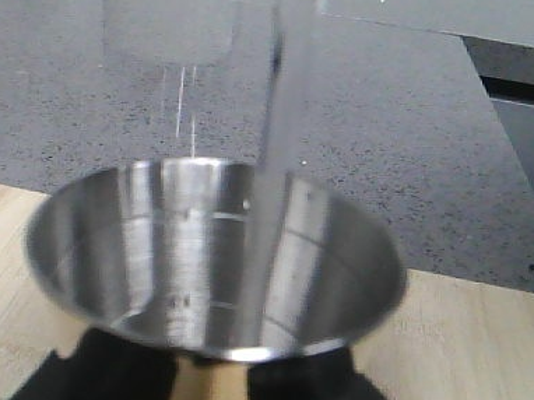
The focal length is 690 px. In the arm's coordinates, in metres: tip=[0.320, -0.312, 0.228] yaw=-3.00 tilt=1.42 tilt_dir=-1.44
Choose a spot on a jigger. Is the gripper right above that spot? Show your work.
Jigger: at (218, 263)
Where the gripper would land: (197, 369)
Gap right in the image: about 0.002 m
Gap up in the image: about 0.003 m
Image right, in the arm's axes = (cos(yaw), sin(yaw)) = (cos(-3.00), sin(-3.00)) = (-0.990, -0.141)
Image up, in the arm's axes = (-sin(yaw), cos(yaw)) = (0.141, -0.990)
Move = gap right * image right + gap up * image up = 0.002 * (-0.990, -0.141) + 0.003 * (0.141, -0.990) = (-0.002, -0.003) m
Goal = tip + move = (0.320, -0.312) + (-0.002, -0.003) = (0.318, -0.315) m
Distance to move = sqrt((-0.002)^2 + (-0.003)^2) = 0.004 m
Lined up (within 0.02 m)? 0.004 < 0.02, so yes
